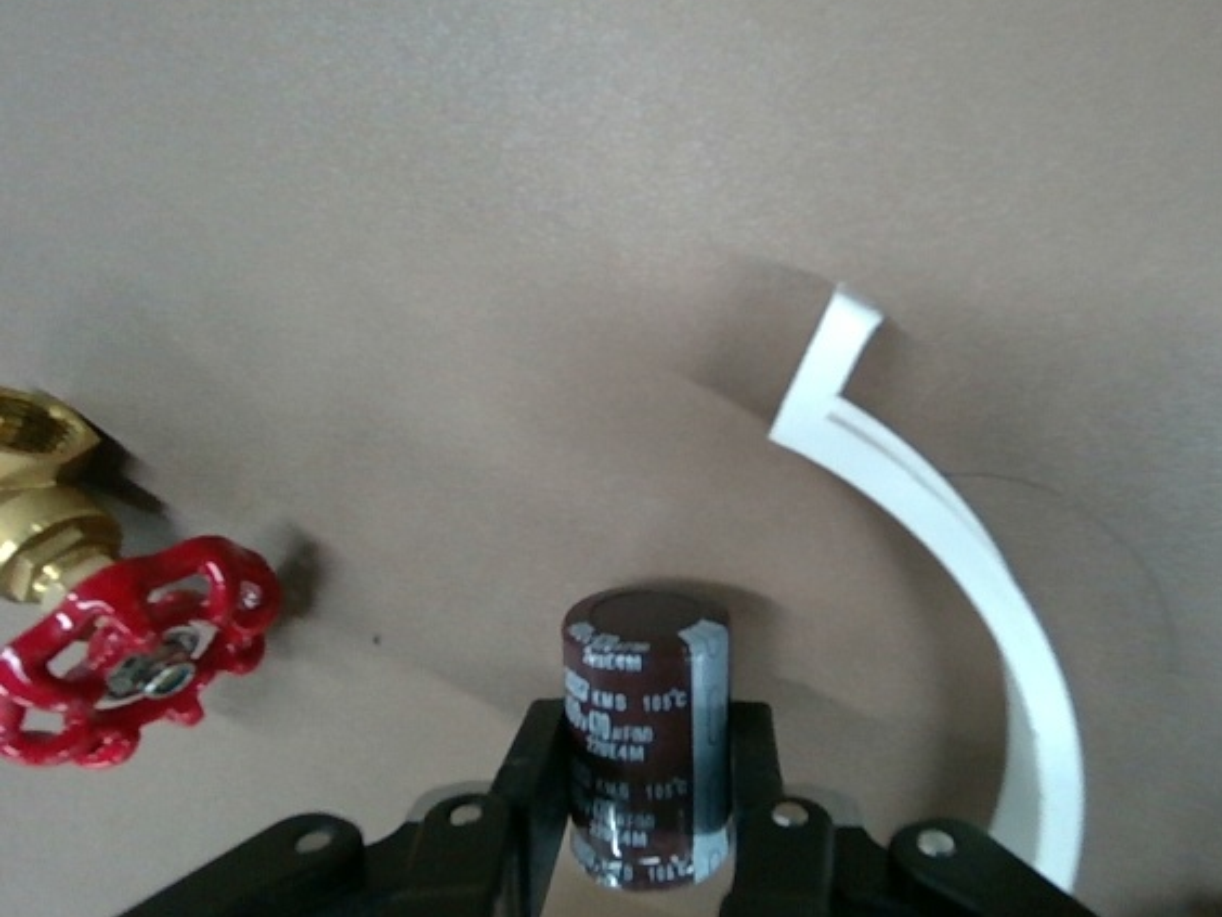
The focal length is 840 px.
Work out how long the dark brown capacitor is. [inches] Roughly is fine. Leave out the unit.
Answer:
2
How wide is the dark brown capacitor, so I know how far to open the claw? [inches] Roughly is fine. Leave out the unit.
Answer:
1
Distance of the red-handled brass valve at column 128, row 651 relative to the white curved strip at column 978, row 584? [inches] Roughly is fine. Leave out the unit.
Answer:
6
what is distance of the dark brown capacitor to the camera
[inches] Roughly is fine. Leave out the unit.
Answer:
6
Please tell me the depth of the white curved strip as seen from the camera. [inches] Roughly is fine. Leave out the unit.
Answer:
6
